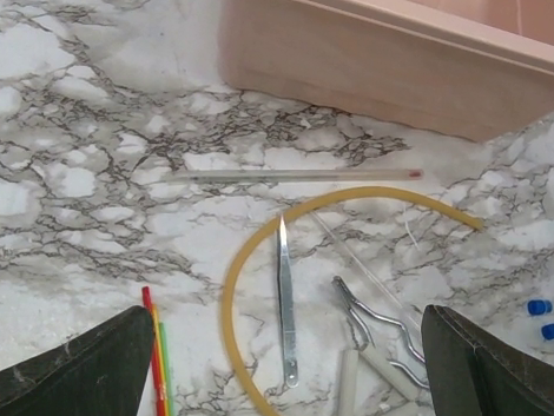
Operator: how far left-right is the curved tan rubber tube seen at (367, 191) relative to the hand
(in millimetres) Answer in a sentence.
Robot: The lateral offset of the curved tan rubber tube seen at (367, 191) from the gripper fingertips is 50 millimetres right.
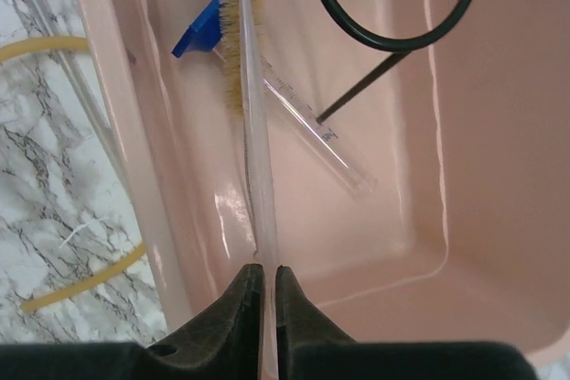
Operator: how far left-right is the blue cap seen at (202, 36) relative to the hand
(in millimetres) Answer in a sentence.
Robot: The lateral offset of the blue cap seen at (202, 36) from the gripper fingertips is 42 millimetres left.
